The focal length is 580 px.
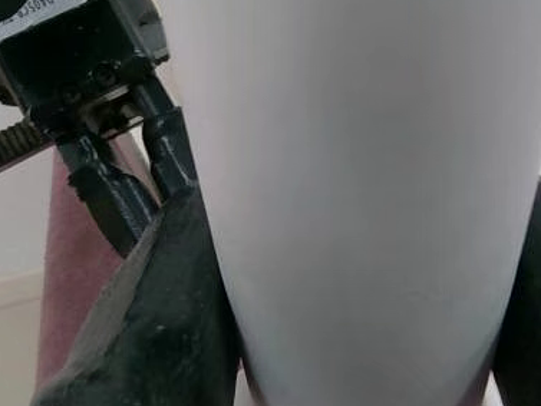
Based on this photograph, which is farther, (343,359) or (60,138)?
(60,138)

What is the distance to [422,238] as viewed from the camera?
0.180 feet

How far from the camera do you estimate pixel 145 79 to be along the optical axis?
0.137m

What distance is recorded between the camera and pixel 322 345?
0.064 m

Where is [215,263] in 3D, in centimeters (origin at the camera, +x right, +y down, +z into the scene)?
(-0.6, 0.7, 6.9)

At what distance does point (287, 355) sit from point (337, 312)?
1.1 centimetres

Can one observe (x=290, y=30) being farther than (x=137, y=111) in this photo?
No

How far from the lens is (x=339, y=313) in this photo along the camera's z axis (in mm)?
60

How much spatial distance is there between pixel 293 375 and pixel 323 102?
3.3 cm

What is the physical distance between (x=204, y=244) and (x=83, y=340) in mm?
16

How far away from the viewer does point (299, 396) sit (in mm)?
72

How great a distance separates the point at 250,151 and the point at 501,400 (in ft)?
0.144

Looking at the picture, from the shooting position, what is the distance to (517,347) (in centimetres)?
6.5

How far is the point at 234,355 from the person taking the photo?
0.234ft

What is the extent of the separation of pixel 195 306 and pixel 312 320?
0.49 inches

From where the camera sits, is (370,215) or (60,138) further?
(60,138)

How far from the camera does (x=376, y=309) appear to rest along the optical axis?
59mm

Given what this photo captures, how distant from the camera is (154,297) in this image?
0.064 meters

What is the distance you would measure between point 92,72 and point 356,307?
95 millimetres

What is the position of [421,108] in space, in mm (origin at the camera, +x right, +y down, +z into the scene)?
(15, -9, 55)

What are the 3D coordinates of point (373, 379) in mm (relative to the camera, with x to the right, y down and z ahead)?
(12, 19, 66)
